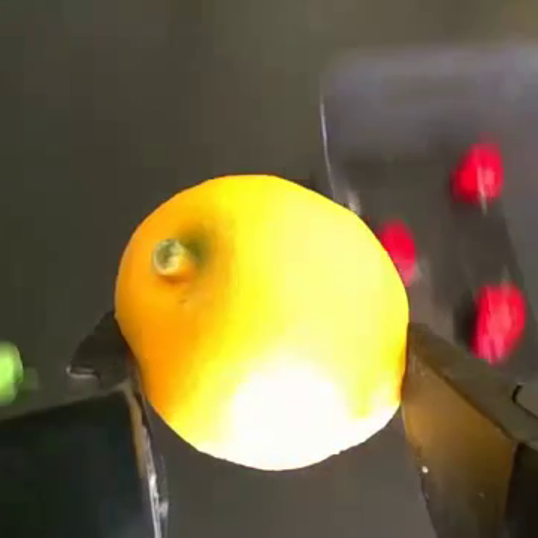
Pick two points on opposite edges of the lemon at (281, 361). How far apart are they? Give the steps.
True span ≈ 5.6 cm
Edge pixels: (214, 180), (319, 461)
Apparent span = √((319 - 214)² + (461 - 180)²) = 300 px
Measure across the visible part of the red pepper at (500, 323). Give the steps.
True span ≈ 2.7 cm
Edge pixels: (476, 321), (523, 325)
Apparent span = √((523 - 476)² + (325 - 321)²) = 47 px
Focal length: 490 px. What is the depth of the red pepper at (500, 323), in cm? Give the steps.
Depth = focal length × true span / apparent span = 490 × 2.7 / 47 = 28.1 cm
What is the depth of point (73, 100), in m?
0.35
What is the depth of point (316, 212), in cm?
9.1
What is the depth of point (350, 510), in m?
0.27
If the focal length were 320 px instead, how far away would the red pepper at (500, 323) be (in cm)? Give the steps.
Depth = focal length × true span / apparent span = 320 × 2.7 / 47 = 18.4 cm
